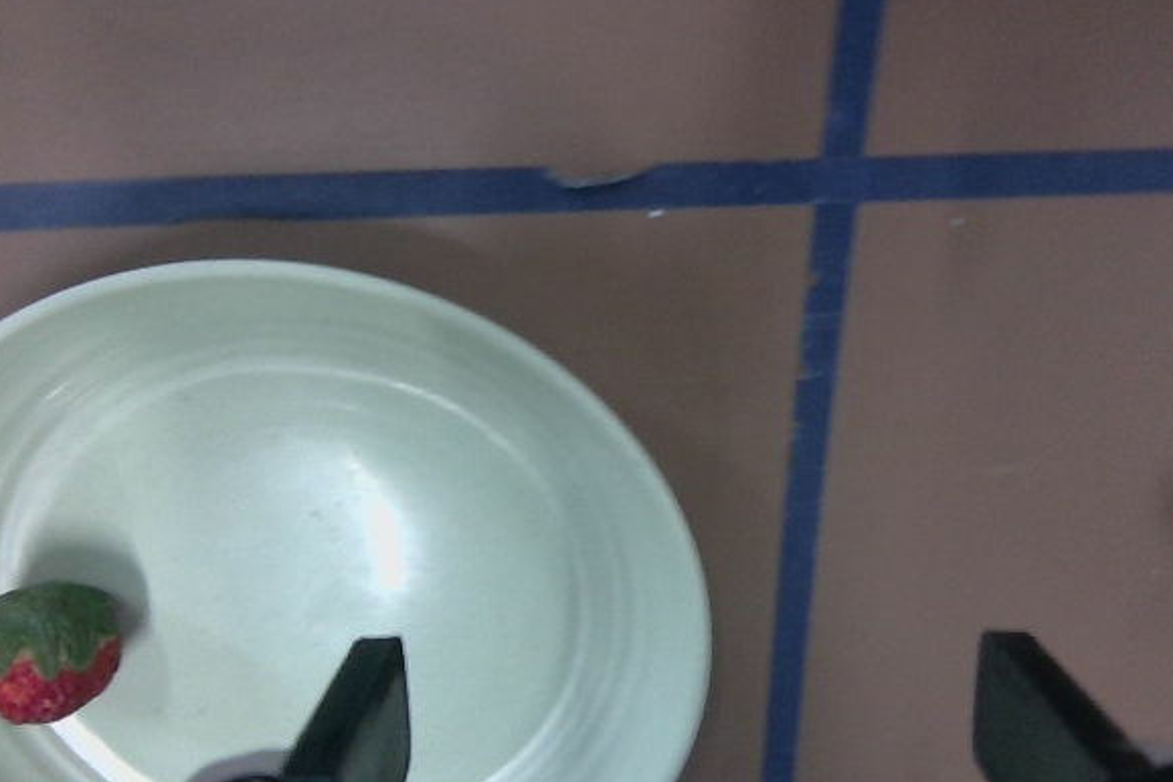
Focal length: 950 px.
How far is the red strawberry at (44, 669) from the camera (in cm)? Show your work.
Actual span ≈ 3.1 cm
Edge pixels: (44, 584), (44, 722)
Span in the image = 722 - 584 = 138 px
Depth = focal length * actual span / span in the image = 950 * 3.1 / 138 = 21.3 cm
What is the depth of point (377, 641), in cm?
14.0
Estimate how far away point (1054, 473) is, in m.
0.24
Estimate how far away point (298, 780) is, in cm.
10.8
